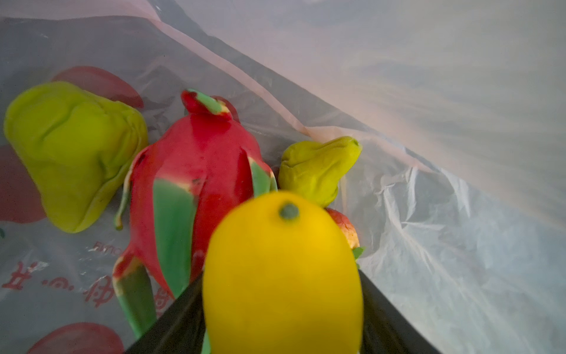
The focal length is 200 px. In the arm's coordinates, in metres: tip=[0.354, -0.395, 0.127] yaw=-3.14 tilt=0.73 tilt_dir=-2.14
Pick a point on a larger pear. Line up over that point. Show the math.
Larger pear: pixel (73, 153)
Going straight down, the gripper lands at: (279, 287)
Error right in the image ≈ -0.100 m
Error up in the image ≈ 0.063 m
Image right, in the arm's axes = (cos(yaw), sin(yaw)) = (cos(-3.14), sin(-3.14)) = (-1.000, -0.002)
Image up, in the arm's axes = (-sin(yaw), cos(yaw)) = (0.002, -1.000)
Move = error right × image right + error up × image up = -0.100 × (-1.000, -0.002) + 0.063 × (0.002, -1.000) = (0.100, -0.063) m
Goal = tip + move = (0.354, -0.395) + (0.100, -0.063) = (0.454, -0.458) m
Length of the move = √(0.100² + (-0.063)²) = 0.118 m
Lined up before moving (within 0.02 m)? 0.118 ≥ 0.02, so no
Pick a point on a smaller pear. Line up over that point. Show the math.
Smaller pear: pixel (315, 168)
Going straight down, the gripper lands at: (279, 287)
Error right in the image ≈ 0.064 m
Error up in the image ≈ 0.064 m
Image right, in the arm's axes = (cos(yaw), sin(yaw)) = (cos(-3.14), sin(-3.14)) = (-1.000, -0.002)
Image up, in the arm's axes = (-sin(yaw), cos(yaw)) = (0.002, -1.000)
Move = error right × image right + error up × image up = 0.064 × (-1.000, -0.002) + 0.064 × (0.002, -1.000) = (-0.064, -0.064) m
Goal = tip + move = (0.354, -0.395) + (-0.064, -0.064) = (0.290, -0.459) m
Length of the move = √((-0.064)² + (-0.064)²) = 0.091 m
Lined up before moving (within 0.02 m)? 0.091 ≥ 0.02, so no
